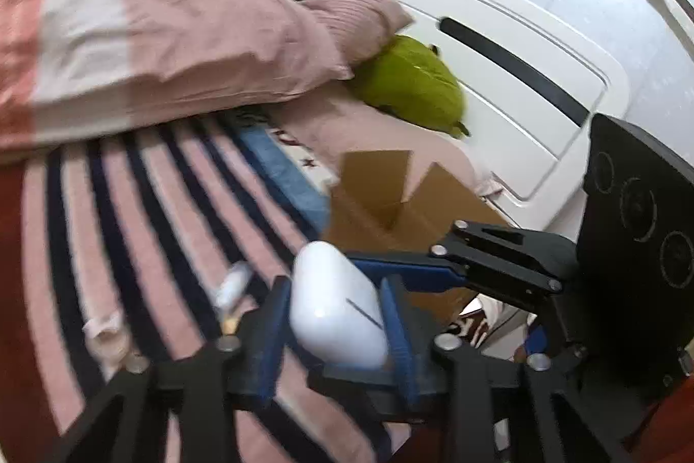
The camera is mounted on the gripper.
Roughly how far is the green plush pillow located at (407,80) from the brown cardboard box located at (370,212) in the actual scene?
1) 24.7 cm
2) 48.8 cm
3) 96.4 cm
2

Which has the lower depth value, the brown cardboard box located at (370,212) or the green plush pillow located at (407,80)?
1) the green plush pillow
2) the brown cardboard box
2

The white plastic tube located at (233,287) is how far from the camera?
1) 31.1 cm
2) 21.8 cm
1

